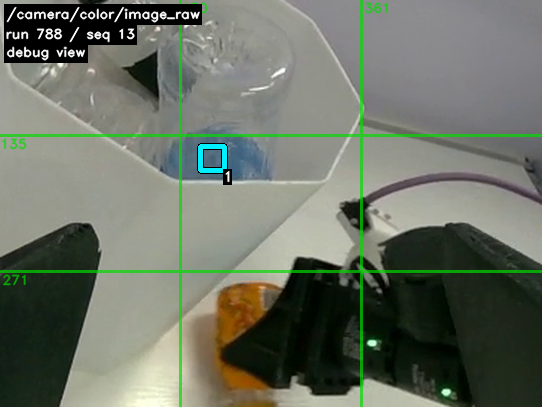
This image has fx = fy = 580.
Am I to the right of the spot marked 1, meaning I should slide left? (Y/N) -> Y
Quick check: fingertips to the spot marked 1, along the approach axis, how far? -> The spot marked 1 lies ahead of the gripper tips, along the gripper axis, by 13.3 cm.
